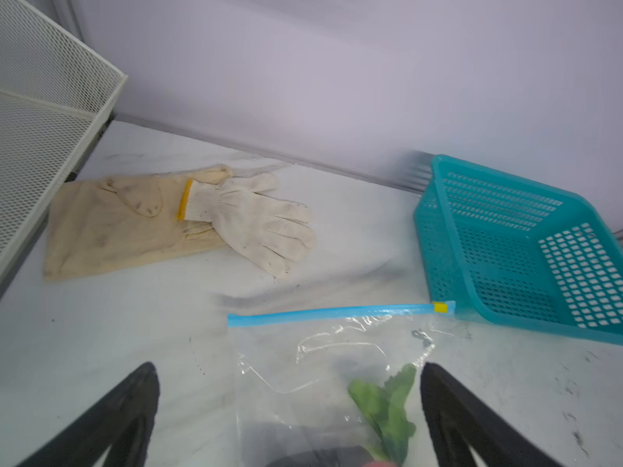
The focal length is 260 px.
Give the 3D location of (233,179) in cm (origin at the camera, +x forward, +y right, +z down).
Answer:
(41.4, -12.6, -8.1)

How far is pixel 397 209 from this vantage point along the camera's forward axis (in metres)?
0.52

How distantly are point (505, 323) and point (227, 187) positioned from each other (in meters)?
0.40

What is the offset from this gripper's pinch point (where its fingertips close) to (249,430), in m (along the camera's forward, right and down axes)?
(0.188, -0.060, 0.149)

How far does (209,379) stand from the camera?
292 mm

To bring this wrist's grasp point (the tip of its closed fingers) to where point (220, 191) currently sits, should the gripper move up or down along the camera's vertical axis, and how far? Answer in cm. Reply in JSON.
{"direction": "up", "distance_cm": 10.9}

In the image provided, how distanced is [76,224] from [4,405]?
0.604ft

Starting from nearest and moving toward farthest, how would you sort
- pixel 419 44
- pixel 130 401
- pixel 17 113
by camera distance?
pixel 130 401 < pixel 17 113 < pixel 419 44

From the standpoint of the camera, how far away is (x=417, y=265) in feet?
1.53

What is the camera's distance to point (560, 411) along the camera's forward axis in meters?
0.42

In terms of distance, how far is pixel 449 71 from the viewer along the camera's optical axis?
1.288ft

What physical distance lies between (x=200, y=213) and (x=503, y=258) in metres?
0.56

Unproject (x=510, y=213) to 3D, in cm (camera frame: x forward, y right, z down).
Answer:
(54.8, 38.9, -3.7)

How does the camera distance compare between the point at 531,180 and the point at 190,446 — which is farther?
the point at 531,180

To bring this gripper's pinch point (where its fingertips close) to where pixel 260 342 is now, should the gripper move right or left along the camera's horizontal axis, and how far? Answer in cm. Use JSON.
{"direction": "left", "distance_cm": 5.7}

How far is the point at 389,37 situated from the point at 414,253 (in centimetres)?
31.2

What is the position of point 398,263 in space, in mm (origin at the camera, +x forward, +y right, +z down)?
(458, 145, 47)

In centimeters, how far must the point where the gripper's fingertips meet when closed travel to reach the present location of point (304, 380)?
25.8

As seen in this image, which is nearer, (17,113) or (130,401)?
(130,401)

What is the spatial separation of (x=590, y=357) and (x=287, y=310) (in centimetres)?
53.7

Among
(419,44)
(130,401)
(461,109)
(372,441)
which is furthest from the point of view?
(461,109)

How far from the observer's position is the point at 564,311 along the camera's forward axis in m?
0.52

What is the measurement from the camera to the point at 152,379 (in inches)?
3.45

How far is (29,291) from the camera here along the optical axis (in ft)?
0.90

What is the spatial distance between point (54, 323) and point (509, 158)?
2.384 feet

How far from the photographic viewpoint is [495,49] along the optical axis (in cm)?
36.9
